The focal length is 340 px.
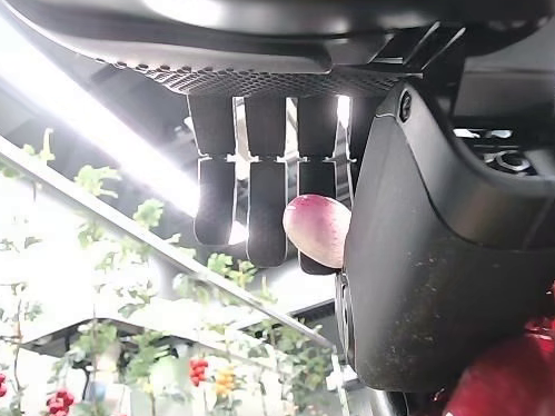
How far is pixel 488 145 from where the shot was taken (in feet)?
0.195

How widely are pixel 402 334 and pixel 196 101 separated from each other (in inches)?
4.60

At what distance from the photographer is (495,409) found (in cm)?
6.5

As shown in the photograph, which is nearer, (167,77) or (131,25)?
(131,25)

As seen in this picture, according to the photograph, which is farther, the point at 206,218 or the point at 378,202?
the point at 206,218

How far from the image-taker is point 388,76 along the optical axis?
75 mm

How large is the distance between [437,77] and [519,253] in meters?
0.034

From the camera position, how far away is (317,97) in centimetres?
12.8

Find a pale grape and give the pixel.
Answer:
(319, 228)

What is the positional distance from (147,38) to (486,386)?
92 mm

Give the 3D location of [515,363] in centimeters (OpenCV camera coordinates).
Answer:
(4.8, 3.1, 6.7)

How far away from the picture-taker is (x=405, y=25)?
51 mm

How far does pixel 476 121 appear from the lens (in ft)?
0.195

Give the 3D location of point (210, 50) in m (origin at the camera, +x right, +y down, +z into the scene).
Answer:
(-0.012, -0.027, 0.058)

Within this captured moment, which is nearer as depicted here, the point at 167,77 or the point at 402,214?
the point at 402,214

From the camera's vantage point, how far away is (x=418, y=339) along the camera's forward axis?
0.069 m

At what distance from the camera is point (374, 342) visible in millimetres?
77
